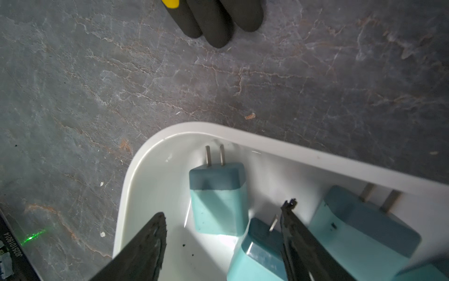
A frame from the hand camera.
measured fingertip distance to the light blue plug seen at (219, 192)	0.025 meters
